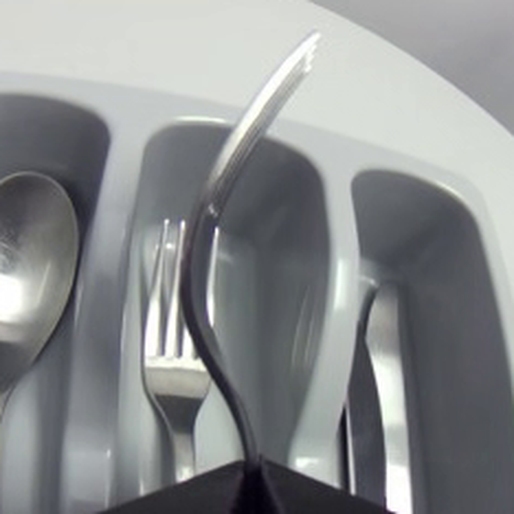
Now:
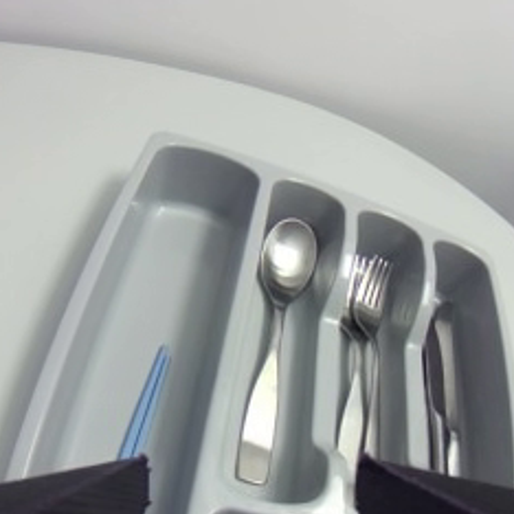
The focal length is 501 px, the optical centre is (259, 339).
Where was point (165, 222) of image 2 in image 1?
out of view
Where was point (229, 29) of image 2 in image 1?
out of view
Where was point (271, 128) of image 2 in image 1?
out of view
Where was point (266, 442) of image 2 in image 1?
out of view
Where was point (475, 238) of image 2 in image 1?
[431, 134]
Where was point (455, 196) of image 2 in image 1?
[392, 67]
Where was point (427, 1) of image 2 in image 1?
out of view
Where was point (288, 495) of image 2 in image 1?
out of view
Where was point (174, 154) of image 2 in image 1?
out of view
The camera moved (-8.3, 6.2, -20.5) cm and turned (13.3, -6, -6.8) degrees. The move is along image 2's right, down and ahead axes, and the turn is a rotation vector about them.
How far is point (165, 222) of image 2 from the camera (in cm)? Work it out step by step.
In image 1: out of view, so can't triangulate
Estimated depth ≈ 36.2 cm
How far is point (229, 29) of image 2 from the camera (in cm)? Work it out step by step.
In image 1: out of view, so can't triangulate
Estimated depth ≈ 48.2 cm
